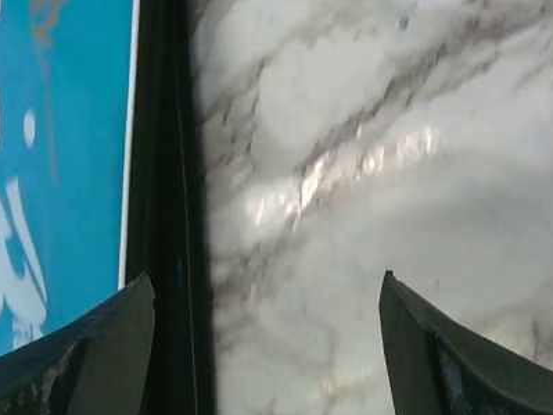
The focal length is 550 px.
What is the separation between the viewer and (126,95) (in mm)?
244

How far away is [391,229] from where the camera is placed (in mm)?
231

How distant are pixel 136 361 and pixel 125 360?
10 mm

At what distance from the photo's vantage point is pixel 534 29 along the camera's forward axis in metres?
0.197

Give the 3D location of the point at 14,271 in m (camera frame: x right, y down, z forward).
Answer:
(-0.148, 0.036, 0.309)

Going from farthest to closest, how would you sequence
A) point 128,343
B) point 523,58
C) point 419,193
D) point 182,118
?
point 182,118 → point 419,193 → point 523,58 → point 128,343

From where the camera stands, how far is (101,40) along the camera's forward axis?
0.818 feet

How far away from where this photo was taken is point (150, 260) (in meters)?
0.262

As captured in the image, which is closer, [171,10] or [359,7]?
[359,7]

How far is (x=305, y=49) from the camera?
0.239 metres

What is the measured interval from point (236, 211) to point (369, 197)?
0.223 feet

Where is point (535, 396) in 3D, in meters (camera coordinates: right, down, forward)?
(0.035, 0.026, 0.072)

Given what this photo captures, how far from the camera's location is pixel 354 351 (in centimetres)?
24.7

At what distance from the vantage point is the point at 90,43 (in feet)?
0.829

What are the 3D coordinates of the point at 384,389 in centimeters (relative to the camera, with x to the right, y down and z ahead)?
(4.9, 8.2, 24.2)

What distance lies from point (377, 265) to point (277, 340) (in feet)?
0.215

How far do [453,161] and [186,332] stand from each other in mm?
158

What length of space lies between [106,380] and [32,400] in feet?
0.101

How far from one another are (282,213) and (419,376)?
0.506 feet

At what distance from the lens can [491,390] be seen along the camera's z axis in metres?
0.075

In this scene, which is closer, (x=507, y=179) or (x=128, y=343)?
(x=128, y=343)

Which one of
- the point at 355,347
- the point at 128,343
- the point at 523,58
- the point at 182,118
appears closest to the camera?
the point at 128,343

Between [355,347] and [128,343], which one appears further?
[355,347]
